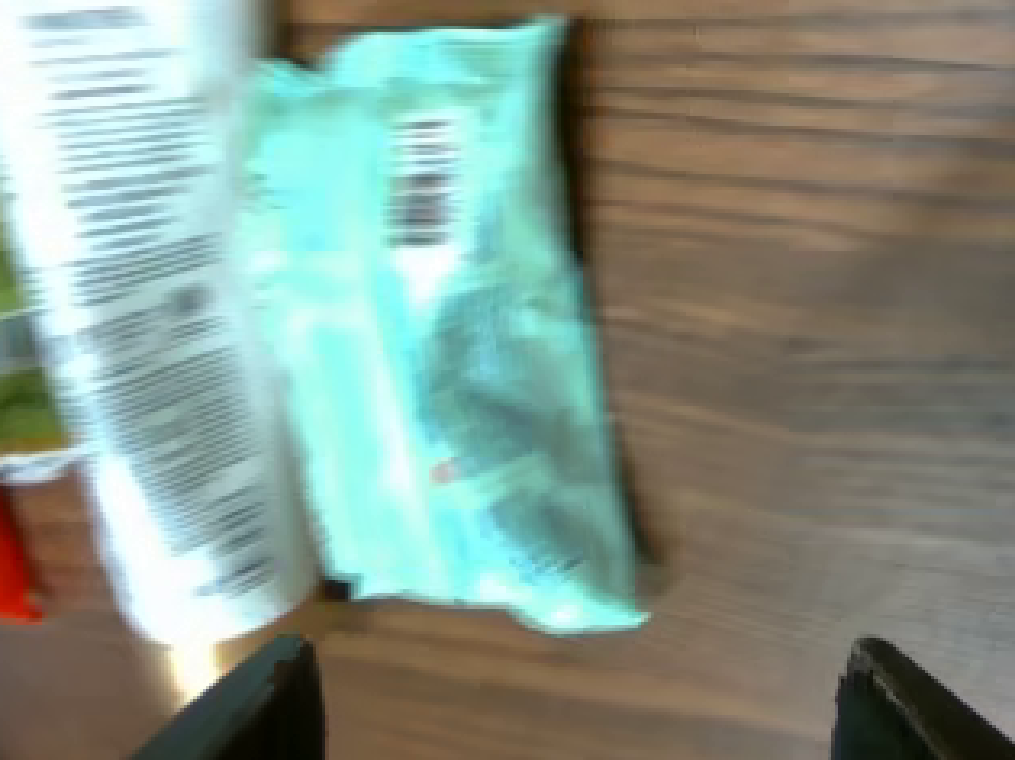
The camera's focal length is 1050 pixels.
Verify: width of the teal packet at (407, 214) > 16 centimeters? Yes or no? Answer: no
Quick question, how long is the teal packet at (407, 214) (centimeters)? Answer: close to 11.8 centimeters
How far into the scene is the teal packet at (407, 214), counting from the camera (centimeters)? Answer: Depth: 19.3 centimeters.
